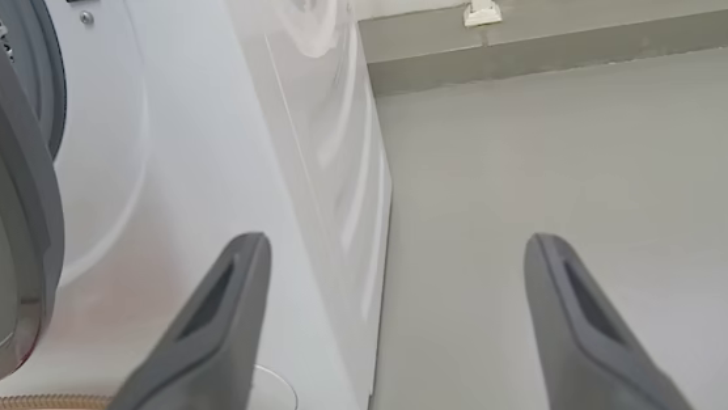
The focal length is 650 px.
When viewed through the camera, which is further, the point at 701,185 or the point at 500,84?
the point at 500,84

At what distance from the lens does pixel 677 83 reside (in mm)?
1140

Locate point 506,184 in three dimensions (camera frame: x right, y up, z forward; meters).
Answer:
(0.219, 0.033, 0.993)

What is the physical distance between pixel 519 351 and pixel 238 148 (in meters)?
0.416

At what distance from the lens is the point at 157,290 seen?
0.546 metres

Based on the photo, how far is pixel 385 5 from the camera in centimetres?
144.4

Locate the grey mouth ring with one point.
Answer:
(43, 56)

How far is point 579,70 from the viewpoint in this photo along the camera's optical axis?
1.268 m

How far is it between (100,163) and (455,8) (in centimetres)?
110.1

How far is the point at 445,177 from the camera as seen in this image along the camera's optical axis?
1037 millimetres

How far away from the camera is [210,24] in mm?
409

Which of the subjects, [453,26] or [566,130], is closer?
[566,130]

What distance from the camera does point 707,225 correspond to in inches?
32.10

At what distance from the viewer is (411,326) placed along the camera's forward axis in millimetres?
776

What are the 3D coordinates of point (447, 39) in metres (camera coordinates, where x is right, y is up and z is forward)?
(0.168, 0.338, 1.310)

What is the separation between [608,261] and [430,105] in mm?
568

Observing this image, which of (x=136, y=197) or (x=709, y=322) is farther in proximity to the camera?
(x=709, y=322)

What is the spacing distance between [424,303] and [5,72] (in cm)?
57.5
